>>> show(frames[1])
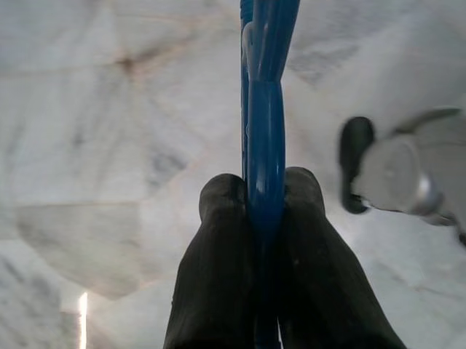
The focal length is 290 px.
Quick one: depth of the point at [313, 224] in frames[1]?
around 0.067 m

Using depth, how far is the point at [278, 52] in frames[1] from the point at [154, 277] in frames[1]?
around 0.693 m

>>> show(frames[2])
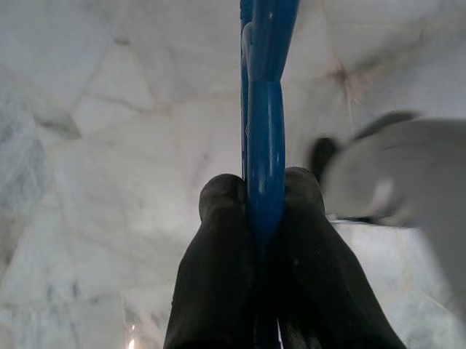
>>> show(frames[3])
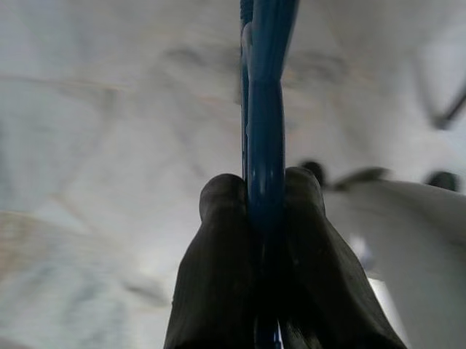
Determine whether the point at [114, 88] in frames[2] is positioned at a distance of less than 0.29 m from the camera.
nope

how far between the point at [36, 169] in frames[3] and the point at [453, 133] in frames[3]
around 0.982 m

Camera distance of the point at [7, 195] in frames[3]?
around 0.783 m

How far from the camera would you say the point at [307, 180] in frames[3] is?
around 0.086 m

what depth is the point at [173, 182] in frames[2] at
around 0.629 m

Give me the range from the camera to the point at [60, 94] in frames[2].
around 0.636 m

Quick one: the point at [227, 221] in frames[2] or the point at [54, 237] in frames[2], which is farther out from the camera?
the point at [54, 237] in frames[2]

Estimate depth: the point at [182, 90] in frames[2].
around 0.604 m

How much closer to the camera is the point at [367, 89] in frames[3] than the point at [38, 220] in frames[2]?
0.121 m

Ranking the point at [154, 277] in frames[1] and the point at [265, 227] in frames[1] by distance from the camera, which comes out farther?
the point at [154, 277] in frames[1]

